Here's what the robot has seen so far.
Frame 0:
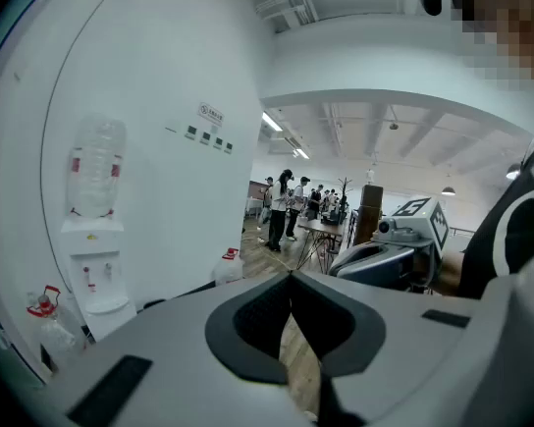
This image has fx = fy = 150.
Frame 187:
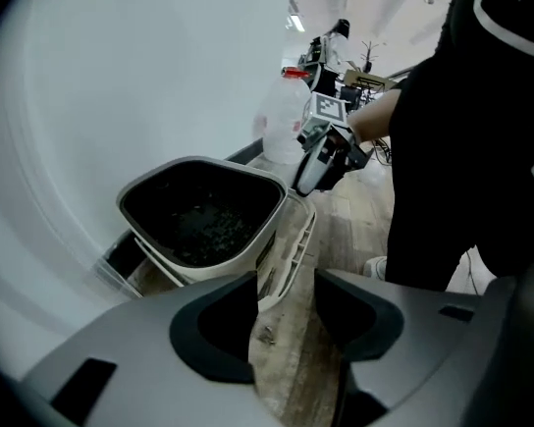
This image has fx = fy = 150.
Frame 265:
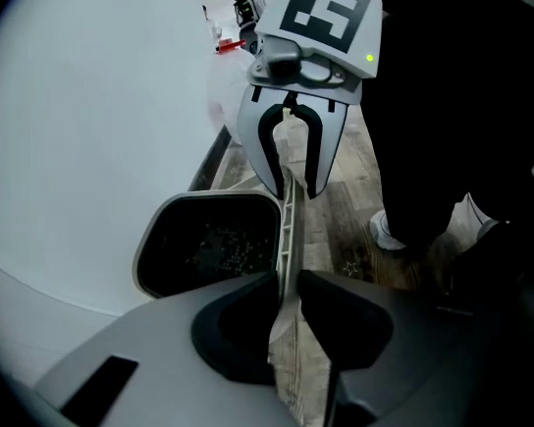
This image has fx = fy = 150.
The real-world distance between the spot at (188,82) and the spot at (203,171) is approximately 0.40 metres.
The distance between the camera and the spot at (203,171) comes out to 0.60 metres.
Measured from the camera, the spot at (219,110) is 0.63 metres away.
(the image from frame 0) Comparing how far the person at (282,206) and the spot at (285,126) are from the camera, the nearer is the person at (282,206).
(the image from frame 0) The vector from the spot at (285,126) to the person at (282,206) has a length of 2.71 metres.
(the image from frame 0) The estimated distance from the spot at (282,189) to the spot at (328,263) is 1.68 metres.
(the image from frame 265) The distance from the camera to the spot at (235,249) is 0.28 metres.
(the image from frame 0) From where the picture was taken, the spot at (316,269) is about 2.37 metres away.
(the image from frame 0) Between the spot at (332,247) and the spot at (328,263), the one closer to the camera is the spot at (328,263).
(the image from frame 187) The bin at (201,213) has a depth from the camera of 0.29 metres.
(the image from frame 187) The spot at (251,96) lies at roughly 0.63 metres from the camera.
